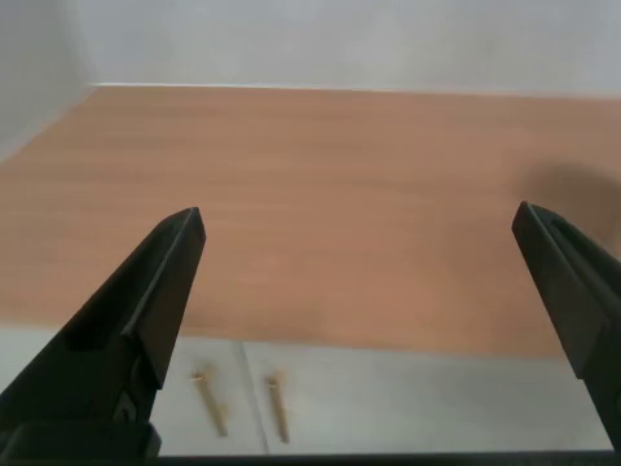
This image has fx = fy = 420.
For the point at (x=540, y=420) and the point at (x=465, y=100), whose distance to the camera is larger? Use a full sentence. Of the two, the point at (x=540, y=420) and the point at (x=465, y=100), the farther is the point at (x=465, y=100).
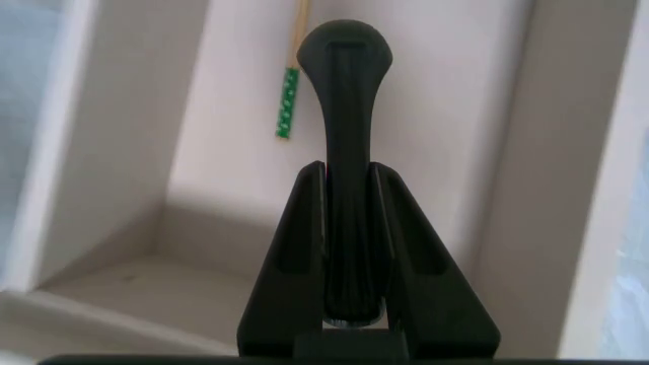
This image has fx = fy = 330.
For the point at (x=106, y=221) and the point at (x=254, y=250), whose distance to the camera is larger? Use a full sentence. Of the two, the point at (x=106, y=221) and the point at (x=254, y=250), the farther is the point at (x=254, y=250).
